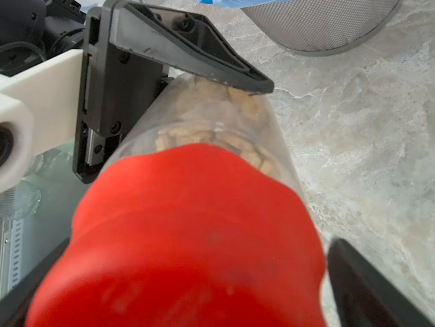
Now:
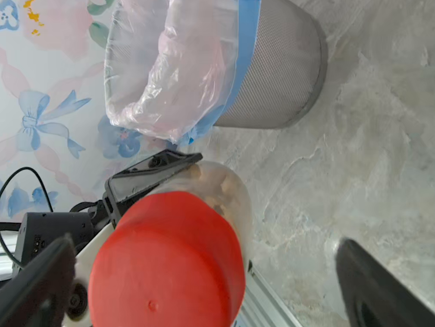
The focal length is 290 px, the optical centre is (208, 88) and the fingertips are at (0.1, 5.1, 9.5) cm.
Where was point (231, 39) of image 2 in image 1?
out of view
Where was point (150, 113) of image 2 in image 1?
out of view
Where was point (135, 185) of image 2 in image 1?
[154, 47]
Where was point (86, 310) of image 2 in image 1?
[4, 167]
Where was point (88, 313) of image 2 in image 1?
[8, 177]
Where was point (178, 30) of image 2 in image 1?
out of view
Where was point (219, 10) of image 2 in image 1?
out of view
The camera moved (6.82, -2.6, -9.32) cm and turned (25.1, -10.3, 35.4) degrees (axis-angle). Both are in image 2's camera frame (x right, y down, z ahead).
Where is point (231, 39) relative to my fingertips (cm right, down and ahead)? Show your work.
In image 1: out of view, so can't triangulate
Depth ~ 33.6 cm
Right of the camera ~ 2.6 cm
Down from the camera ~ -5.3 cm
Offset = (right, down, depth) - fingertips = (2.6, -5.3, 33.6) - (0.1, 5.1, 9.5) = (2.5, -10.4, 24.1) cm
Would closing now pinch that exact spot? no
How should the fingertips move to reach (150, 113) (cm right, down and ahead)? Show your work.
In image 1: out of view, so can't triangulate
Depth ~ 33.0 cm
Right of the camera = (x - centre x) * depth / focal length = (150 - 208) * 33.0 / 290 = -6.6 cm
Down from the camera = (y - centre y) * depth / focal length = (113 - 88) * 33.0 / 290 = 2.8 cm
Offset = (right, down, depth) - fingertips = (-6.6, 2.8, 33.0) - (0.1, 5.1, 9.5) = (-6.7, -2.3, 23.5) cm
Would closing now pinch that exact spot? no
